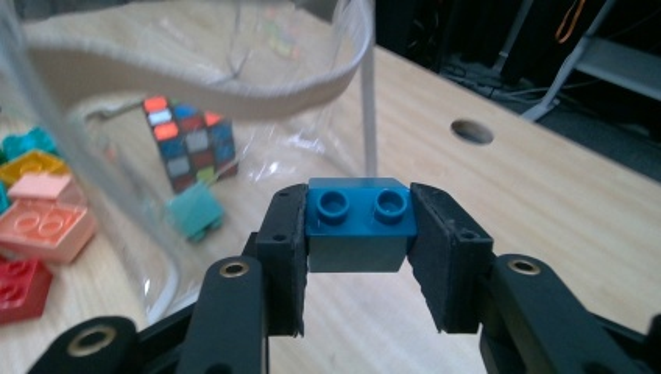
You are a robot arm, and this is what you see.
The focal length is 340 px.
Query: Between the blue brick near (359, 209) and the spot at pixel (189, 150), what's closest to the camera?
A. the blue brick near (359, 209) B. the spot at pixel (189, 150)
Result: A. the blue brick near (359, 209)
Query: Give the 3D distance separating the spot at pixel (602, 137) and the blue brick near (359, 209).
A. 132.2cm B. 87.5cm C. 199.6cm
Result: C. 199.6cm
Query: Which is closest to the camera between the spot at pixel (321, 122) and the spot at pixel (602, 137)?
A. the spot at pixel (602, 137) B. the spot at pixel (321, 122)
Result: B. the spot at pixel (321, 122)
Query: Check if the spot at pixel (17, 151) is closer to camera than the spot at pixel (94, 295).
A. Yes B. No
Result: B. No
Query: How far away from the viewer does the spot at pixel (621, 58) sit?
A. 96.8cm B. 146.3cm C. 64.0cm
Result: B. 146.3cm
